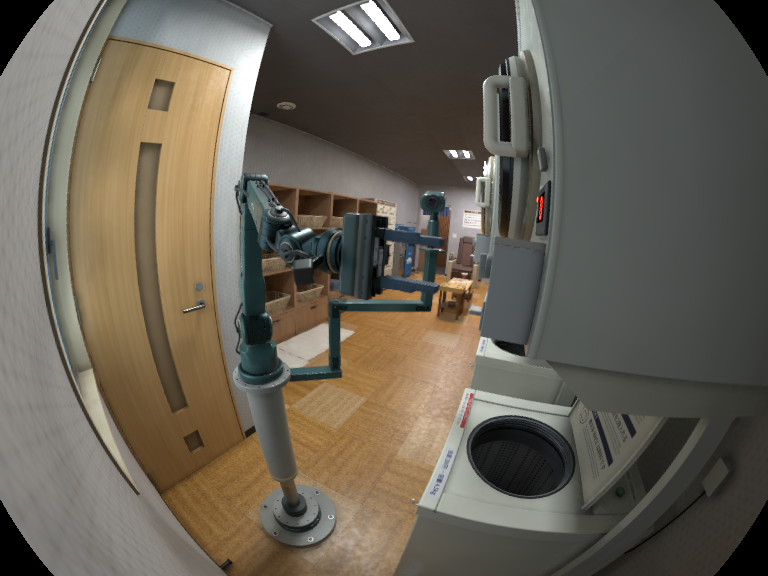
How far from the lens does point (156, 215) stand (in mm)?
782

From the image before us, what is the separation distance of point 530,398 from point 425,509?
2.843ft

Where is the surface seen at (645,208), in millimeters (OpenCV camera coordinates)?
(259, -79, 161)

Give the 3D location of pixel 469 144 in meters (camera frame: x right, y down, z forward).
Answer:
(1.187, -1.992, 3.165)

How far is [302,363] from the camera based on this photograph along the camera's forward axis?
241.4 cm

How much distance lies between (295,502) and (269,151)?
326.6cm

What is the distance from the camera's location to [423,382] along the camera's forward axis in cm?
226.8

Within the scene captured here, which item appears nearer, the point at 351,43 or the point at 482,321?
the point at 482,321

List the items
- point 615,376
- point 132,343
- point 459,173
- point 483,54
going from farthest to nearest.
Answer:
point 459,173 → point 483,54 → point 132,343 → point 615,376

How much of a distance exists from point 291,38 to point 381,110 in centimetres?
142.7

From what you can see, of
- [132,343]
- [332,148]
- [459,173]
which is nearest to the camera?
[132,343]

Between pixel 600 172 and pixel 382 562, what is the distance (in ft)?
4.74

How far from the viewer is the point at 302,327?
10.155 ft

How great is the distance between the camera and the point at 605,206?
0.18 meters

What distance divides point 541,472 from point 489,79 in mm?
1057

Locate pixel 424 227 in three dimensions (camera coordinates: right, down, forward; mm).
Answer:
(1323, -1977, 8411)

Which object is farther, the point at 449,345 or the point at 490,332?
the point at 449,345

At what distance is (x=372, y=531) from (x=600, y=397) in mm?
1272

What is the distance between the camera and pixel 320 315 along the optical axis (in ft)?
11.15

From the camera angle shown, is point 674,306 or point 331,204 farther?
point 331,204

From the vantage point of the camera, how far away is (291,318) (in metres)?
2.89

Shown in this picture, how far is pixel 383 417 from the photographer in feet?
5.84

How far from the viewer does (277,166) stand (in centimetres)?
281.0
